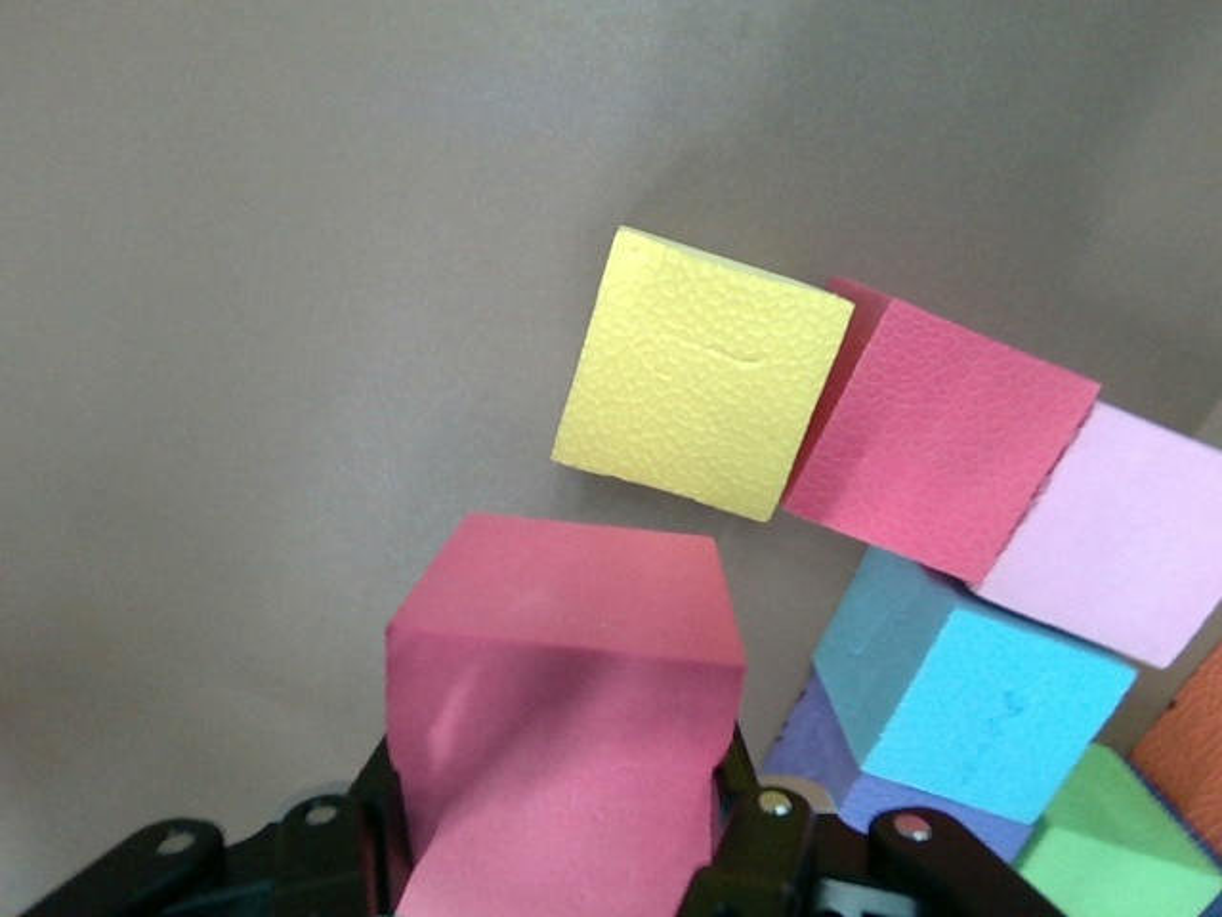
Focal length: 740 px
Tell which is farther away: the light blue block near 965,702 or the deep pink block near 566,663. The light blue block is the farther one.
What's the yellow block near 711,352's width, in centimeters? The yellow block near 711,352: about 5.7 centimeters.
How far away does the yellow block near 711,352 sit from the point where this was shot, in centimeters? The depth is 17.5 centimeters.
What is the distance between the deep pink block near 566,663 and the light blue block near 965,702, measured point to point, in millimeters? Close to 144 millimeters.
